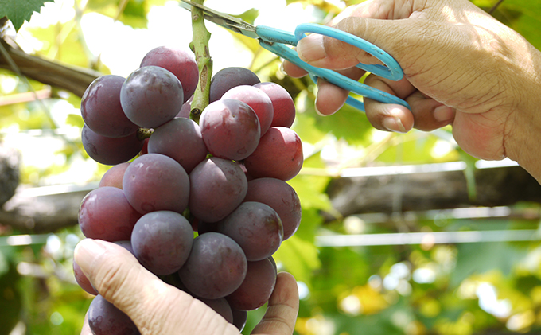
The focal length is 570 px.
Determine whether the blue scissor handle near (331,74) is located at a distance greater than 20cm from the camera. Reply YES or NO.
YES.
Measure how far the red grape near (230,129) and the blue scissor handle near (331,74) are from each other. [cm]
That's roughly 10.3cm.
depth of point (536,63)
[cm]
It's roughly 33.5cm from the lens.
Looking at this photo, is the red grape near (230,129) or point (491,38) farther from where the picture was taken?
I'd go with point (491,38).
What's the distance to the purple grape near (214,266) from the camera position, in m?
I'd estimate 0.228m.
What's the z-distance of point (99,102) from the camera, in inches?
Estimated at 9.6in.
